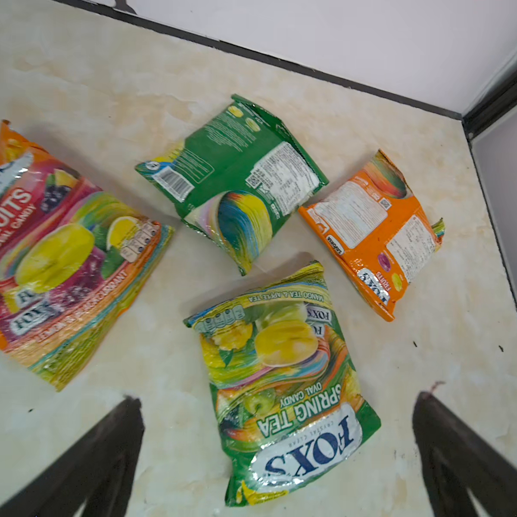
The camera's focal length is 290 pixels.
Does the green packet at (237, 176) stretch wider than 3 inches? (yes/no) yes
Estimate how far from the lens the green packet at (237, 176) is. 10.9 inches
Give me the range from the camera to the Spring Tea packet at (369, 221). 11.9 inches
